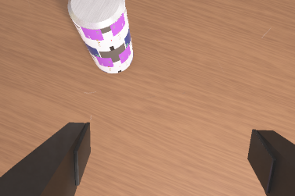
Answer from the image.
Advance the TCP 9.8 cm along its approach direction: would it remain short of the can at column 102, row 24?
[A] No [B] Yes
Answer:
B
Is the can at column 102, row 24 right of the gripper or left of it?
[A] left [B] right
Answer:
A
